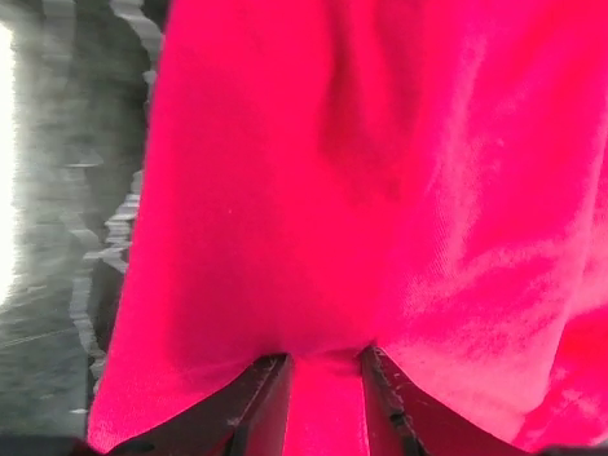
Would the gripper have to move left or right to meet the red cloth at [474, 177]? Right
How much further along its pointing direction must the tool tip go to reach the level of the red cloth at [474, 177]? Approximately 30 mm
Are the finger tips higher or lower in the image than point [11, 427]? Higher
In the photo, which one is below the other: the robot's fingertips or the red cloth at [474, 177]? The robot's fingertips
